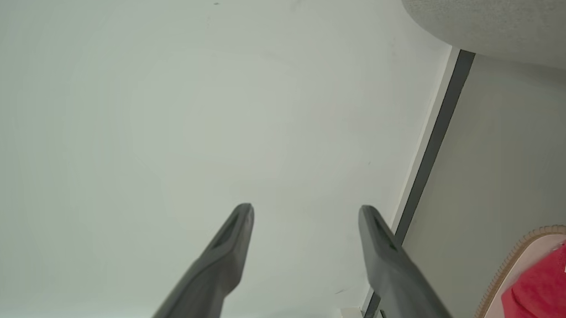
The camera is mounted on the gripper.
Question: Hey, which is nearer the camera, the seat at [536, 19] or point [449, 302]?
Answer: Going with the seat at [536, 19].

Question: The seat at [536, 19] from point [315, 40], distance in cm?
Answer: About 47.5cm, straight-line.

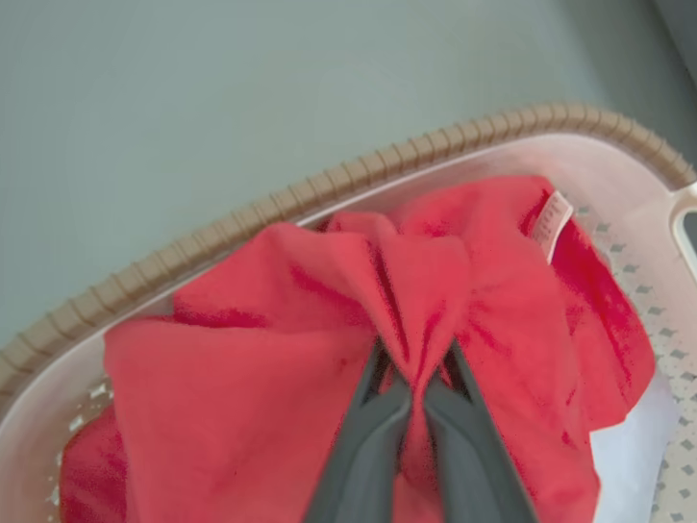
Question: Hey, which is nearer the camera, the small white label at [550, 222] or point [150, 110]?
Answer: Going with the small white label at [550, 222].

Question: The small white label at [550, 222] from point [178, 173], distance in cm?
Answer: About 22.7cm, straight-line.

